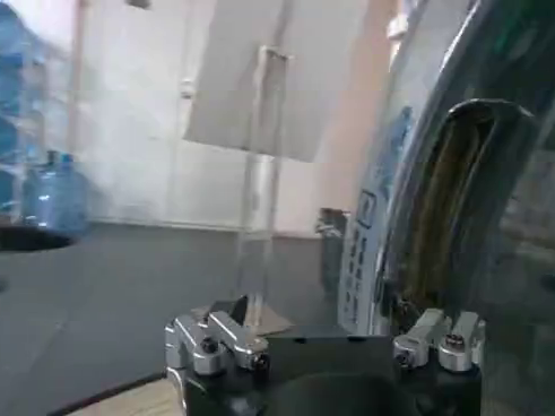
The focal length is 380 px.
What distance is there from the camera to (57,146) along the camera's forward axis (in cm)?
300.4

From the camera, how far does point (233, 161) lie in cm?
349.7

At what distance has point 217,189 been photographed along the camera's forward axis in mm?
3491

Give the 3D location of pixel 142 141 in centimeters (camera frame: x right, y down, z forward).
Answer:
(-112.9, -55.6, 325.0)

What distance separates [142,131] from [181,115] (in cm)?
34.6

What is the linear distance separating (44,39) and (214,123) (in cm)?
233.3

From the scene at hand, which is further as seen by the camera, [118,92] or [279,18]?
[118,92]

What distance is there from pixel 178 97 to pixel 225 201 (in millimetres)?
989

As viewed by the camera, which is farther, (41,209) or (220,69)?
(41,209)

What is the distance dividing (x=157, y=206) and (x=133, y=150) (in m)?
0.504

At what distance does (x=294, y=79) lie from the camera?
1.396 metres

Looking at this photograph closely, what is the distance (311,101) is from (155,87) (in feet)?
7.149

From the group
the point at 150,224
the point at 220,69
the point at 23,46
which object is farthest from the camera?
the point at 150,224

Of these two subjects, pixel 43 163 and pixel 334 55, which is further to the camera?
pixel 43 163

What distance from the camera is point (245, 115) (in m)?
1.374

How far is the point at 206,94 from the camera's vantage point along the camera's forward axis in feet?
4.257

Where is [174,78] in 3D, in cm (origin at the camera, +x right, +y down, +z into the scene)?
(-86.6, -109.4, 325.3)

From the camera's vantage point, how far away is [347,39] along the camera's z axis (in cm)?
139.3

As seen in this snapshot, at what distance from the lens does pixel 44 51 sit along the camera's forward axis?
287.6 cm

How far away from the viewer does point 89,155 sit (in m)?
3.143

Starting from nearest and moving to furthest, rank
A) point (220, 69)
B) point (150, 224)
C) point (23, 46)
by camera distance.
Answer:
point (220, 69) < point (23, 46) < point (150, 224)

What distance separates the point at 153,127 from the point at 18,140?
999 millimetres

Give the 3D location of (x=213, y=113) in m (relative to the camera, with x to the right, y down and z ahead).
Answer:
(-0.222, -0.328, 1.329)
